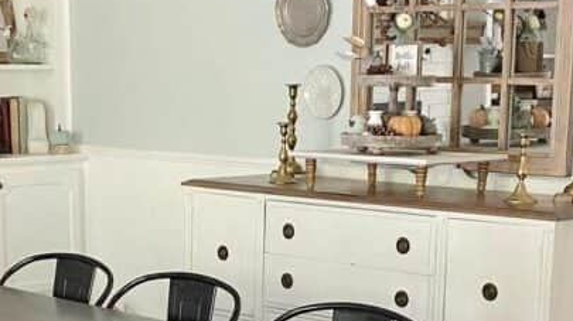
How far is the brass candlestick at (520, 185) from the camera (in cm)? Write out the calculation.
Edges: (527, 135), (512, 206)
Physical span ~ 22.2 cm
Span in the image = sqrt((527 - 512)**2 + (206 - 135)**2) = 73 px
Focal length ~ 1300 px
Depth = focal length * physical span / span in the image = 1300 * 22.2 / 73 = 395.3 cm
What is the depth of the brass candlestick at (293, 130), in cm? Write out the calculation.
Edges: (292, 83), (294, 177)
Physical span ~ 33.9 cm
Span in the image = sqrt((294 - 292)**2 + (177 - 83)**2) = 94 px
Depth = focal length * physical span / span in the image = 1300 * 33.9 / 94 = 468.8 cm
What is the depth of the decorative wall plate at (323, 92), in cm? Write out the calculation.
Edges: (323, 64), (323, 120)
Physical span ~ 21.4 cm
Span in the image = 120 - 64 = 56 px
Depth = focal length * physical span / span in the image = 1300 * 21.4 / 56 = 496.8 cm
